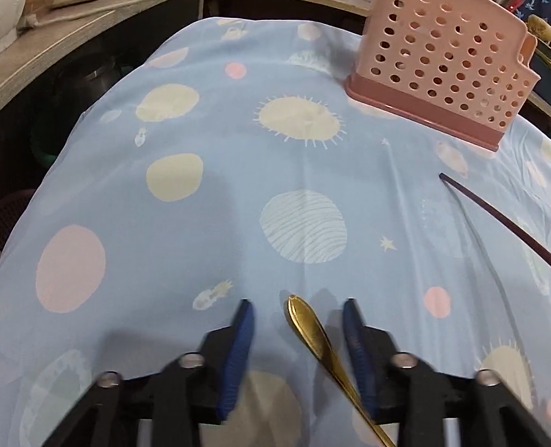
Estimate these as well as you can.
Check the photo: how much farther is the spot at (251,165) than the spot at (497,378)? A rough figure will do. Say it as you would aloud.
one hundred eighteen millimetres
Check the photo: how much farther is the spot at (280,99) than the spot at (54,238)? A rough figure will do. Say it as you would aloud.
ninety-two millimetres
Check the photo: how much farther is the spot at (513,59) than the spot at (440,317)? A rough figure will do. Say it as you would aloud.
twenty-eight millimetres
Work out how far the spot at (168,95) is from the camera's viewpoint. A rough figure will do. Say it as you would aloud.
two hundred ten millimetres
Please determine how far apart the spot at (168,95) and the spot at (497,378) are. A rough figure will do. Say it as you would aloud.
two hundred sixty-four millimetres
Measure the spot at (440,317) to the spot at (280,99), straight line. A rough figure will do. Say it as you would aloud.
one hundred ninety-six millimetres
